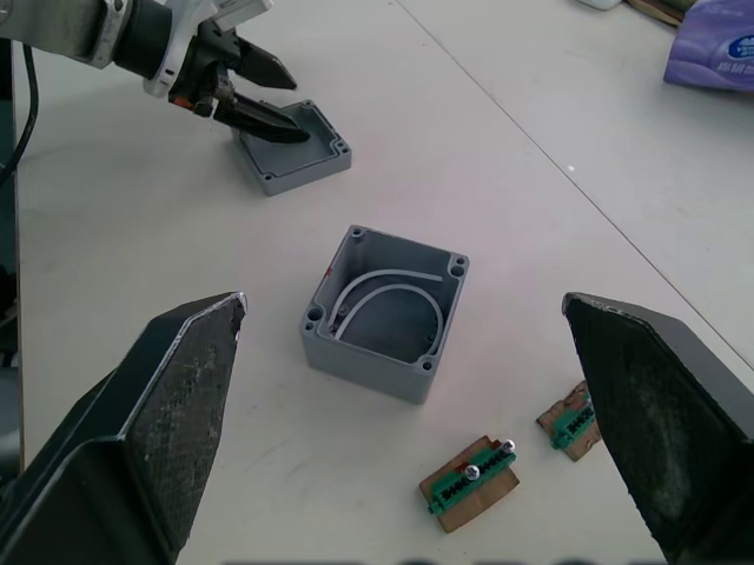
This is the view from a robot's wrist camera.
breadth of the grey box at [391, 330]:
7.0 cm
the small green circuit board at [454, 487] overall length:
4.5 cm
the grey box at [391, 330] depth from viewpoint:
26.9 cm
